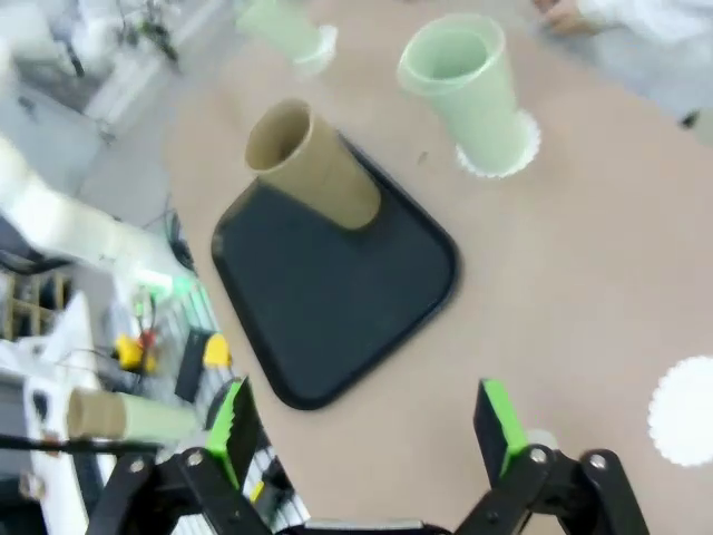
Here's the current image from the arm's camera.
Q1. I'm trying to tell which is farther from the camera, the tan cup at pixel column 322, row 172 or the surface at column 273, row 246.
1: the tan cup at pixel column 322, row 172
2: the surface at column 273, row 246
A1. 2: the surface at column 273, row 246

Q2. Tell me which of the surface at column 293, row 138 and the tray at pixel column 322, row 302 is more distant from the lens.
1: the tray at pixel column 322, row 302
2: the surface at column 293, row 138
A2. 1: the tray at pixel column 322, row 302

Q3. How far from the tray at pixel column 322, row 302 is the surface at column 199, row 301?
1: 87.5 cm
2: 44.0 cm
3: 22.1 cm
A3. 2: 44.0 cm

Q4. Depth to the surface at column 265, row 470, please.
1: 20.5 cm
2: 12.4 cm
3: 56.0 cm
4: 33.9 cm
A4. 3: 56.0 cm

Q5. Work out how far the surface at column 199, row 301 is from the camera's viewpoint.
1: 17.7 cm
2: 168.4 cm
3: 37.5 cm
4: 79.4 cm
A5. 4: 79.4 cm

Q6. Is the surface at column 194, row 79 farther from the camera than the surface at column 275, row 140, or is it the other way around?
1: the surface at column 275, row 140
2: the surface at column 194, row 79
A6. 2: the surface at column 194, row 79

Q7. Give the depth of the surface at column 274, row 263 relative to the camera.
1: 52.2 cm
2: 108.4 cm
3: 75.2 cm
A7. 1: 52.2 cm

